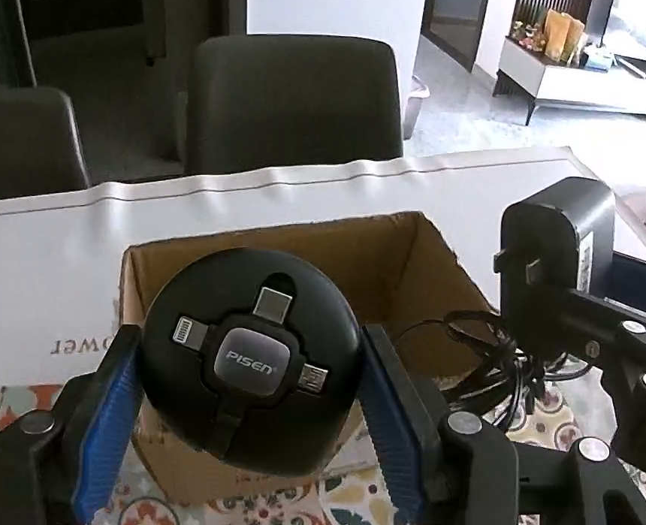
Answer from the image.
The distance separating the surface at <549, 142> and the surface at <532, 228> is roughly 104 in.
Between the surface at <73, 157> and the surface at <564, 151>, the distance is 34 in.
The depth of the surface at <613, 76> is 92 in.
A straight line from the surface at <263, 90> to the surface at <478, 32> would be 101 in long.
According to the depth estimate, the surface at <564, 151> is 31 in from the camera.
